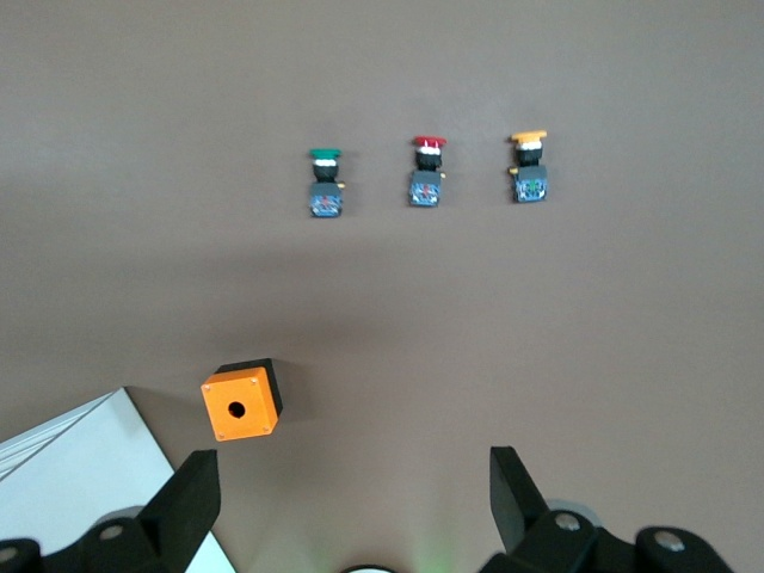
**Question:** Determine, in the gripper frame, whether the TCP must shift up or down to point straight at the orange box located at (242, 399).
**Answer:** down

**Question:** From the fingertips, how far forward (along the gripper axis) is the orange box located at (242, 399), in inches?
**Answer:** 15.4

